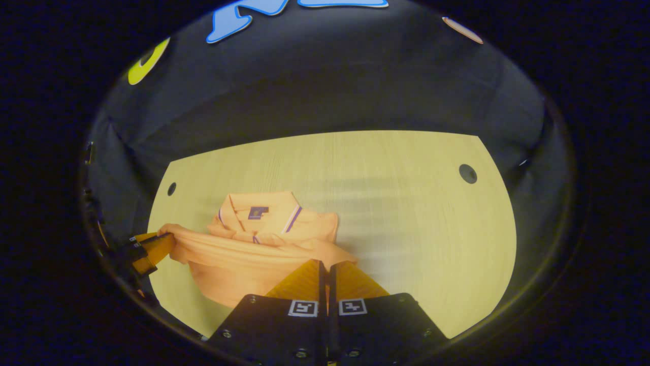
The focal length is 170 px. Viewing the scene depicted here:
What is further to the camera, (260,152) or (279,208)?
(260,152)

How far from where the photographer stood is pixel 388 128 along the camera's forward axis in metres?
0.361

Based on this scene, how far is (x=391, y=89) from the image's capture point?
256 millimetres

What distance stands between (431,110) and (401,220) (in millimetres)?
299

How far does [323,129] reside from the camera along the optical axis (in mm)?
380

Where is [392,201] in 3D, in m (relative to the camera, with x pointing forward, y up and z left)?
(0.273, -0.029, -0.120)

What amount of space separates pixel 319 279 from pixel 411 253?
18.4cm

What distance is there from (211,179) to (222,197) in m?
0.096

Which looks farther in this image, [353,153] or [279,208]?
[353,153]

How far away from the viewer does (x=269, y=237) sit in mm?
257

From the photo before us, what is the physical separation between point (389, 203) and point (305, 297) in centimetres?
23.7

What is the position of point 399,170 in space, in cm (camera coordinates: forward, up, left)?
(30.8, 3.9, -15.4)

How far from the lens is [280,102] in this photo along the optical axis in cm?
29.9

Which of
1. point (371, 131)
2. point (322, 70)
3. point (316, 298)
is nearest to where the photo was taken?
point (316, 298)

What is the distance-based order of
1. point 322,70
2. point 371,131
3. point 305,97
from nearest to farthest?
point 322,70, point 305,97, point 371,131

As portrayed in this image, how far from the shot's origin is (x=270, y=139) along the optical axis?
1.344 feet

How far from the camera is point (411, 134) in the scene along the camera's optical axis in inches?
13.92

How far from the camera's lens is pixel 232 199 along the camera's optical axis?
31.6 centimetres

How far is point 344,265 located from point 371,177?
22.4cm

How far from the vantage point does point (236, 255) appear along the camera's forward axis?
0.217 m

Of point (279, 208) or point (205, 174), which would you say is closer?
point (279, 208)

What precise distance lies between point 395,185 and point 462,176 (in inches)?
7.02

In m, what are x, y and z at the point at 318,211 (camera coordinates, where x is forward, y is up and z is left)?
(0.285, -0.048, 0.012)
